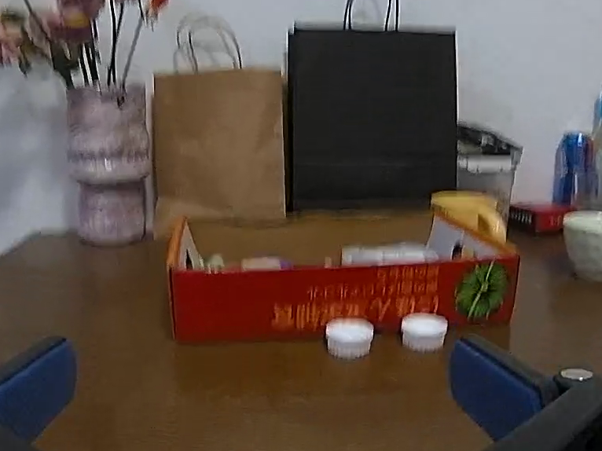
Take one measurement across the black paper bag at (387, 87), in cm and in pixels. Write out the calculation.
Actual size ≈ 25.8 cm
Edge pixels: (289, 88), (456, 87)
Apparent size = √((456 - 289)² + (88 - 87)²) = 167 px
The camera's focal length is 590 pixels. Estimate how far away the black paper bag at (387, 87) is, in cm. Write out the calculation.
Depth = focal length · actual size / apparent size = 590 · 25.8 / 167 = 91.1 cm
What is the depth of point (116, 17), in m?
0.800
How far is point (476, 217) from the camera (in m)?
0.748
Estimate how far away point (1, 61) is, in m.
0.735
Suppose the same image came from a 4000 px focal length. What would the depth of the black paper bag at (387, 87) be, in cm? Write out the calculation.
Depth = focal length · actual size / apparent size = 4000 · 25.8 / 167 = 618.0 cm
